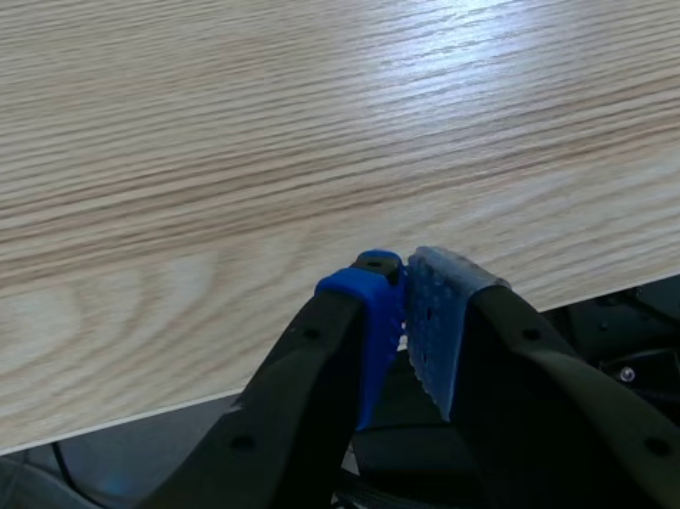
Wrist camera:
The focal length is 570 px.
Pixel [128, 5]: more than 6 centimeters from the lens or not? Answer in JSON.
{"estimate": true}
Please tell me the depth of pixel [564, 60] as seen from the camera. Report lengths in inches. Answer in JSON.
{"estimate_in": 5.9}
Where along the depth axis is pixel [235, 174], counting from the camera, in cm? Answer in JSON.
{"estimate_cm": 14.1}
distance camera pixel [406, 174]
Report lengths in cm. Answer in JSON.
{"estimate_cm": 14.4}
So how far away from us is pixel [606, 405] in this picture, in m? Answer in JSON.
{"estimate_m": 0.072}
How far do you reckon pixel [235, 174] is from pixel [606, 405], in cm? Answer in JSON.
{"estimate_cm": 10.0}
